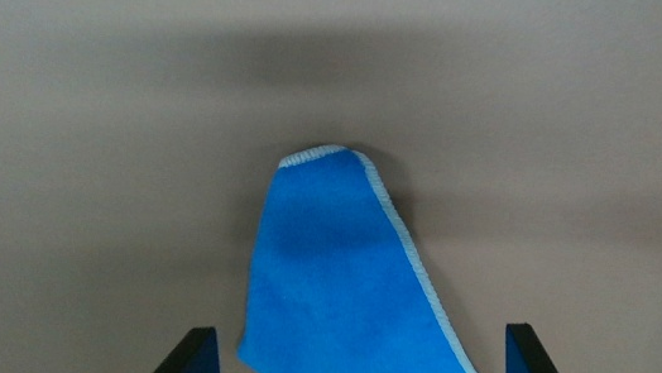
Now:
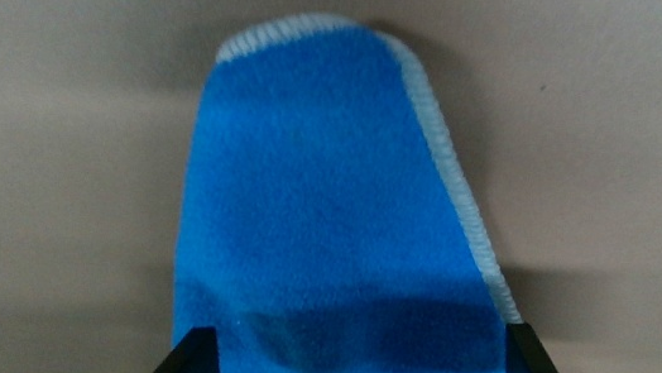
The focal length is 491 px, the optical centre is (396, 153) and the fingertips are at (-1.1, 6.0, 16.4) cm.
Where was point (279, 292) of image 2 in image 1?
[308, 278]
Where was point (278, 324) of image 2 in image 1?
[307, 297]
